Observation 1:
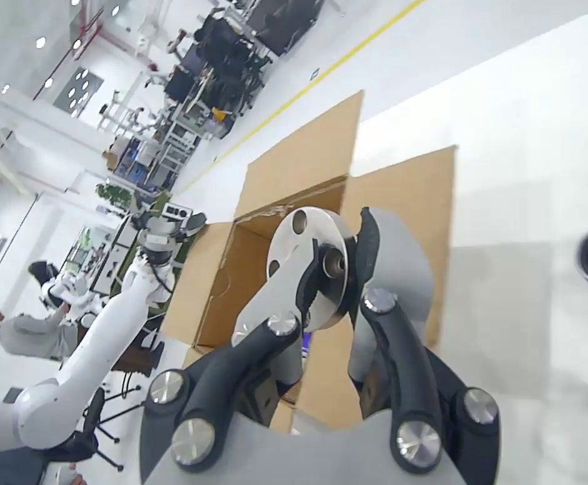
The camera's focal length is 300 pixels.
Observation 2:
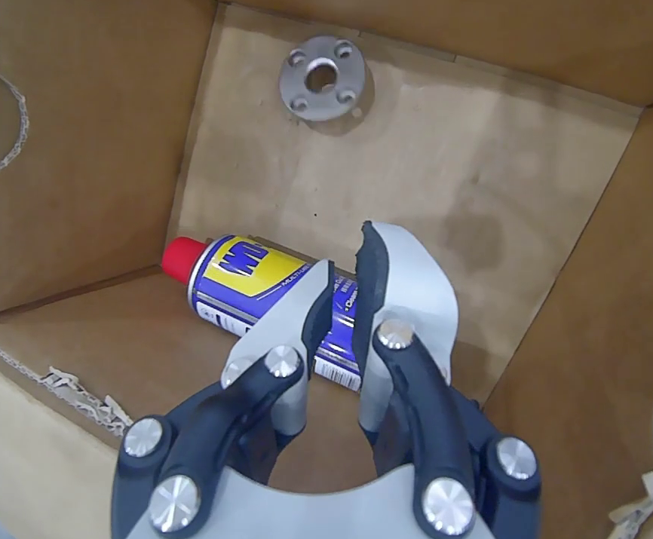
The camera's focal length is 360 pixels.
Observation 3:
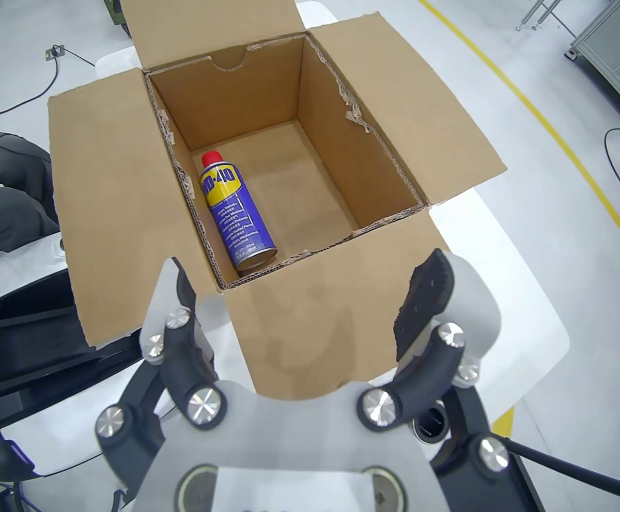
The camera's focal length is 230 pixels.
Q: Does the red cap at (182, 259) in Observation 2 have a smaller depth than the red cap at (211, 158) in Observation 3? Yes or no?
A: yes
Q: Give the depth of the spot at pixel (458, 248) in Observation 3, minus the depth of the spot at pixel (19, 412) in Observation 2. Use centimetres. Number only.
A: 24.0
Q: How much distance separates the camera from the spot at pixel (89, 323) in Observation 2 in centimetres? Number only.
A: 21.8
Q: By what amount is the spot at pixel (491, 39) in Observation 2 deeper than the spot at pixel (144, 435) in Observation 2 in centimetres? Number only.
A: 10.1
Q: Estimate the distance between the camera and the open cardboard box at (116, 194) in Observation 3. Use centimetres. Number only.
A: 21.9
